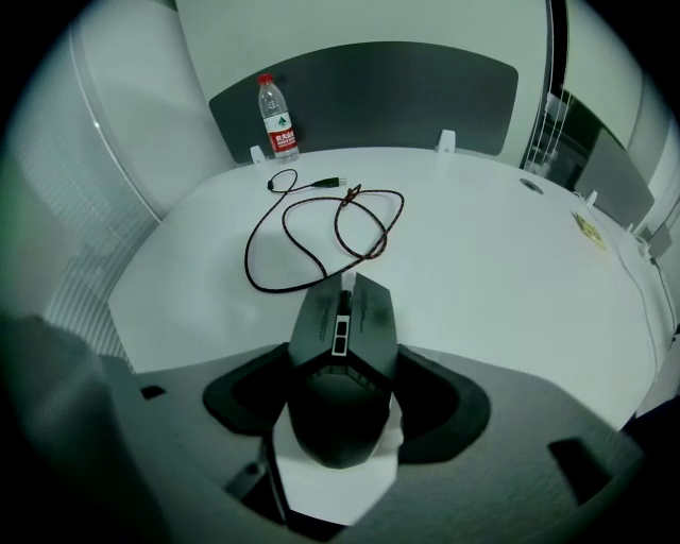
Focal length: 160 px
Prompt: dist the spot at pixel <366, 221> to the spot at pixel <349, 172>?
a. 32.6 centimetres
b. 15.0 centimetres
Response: b

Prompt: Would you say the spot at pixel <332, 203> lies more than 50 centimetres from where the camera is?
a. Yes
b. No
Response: b

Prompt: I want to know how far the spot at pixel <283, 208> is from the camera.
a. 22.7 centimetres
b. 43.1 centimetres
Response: a

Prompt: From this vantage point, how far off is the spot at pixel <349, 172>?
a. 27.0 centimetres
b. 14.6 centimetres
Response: a

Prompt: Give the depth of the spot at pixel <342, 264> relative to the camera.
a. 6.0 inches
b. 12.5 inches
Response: a

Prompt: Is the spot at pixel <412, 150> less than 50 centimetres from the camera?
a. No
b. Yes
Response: b

